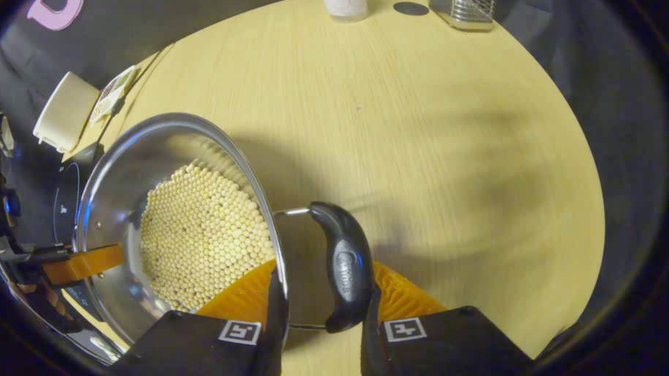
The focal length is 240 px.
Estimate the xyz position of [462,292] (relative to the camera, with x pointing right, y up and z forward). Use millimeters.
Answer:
(106, -100, 155)

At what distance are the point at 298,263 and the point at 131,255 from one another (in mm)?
217

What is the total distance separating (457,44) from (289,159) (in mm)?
275

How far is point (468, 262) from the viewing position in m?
0.161

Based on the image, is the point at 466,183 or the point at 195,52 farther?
the point at 195,52

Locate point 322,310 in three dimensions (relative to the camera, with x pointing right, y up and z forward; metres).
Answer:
(-0.008, -0.109, 0.158)

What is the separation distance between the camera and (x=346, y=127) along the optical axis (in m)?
0.211

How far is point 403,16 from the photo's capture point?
0.816 ft

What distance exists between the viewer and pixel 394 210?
184 mm

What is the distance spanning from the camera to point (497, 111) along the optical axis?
19.0 cm

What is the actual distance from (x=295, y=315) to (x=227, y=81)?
12.48 inches

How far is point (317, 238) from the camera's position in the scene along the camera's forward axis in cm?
17.7

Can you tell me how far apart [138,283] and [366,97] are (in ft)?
1.169

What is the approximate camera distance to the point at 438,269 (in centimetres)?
16.4

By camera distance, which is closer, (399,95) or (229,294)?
(229,294)

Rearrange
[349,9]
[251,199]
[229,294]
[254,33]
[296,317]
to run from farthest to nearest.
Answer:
[254,33], [349,9], [251,199], [296,317], [229,294]

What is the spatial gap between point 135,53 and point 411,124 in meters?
0.665

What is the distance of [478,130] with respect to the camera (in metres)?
0.189

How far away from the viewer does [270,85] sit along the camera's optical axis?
0.243 metres

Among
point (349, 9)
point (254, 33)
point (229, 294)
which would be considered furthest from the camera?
point (254, 33)

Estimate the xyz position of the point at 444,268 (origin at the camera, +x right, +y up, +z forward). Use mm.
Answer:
(89, -75, 164)

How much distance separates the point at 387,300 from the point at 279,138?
0.187 meters

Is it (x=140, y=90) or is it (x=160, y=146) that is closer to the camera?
(x=160, y=146)
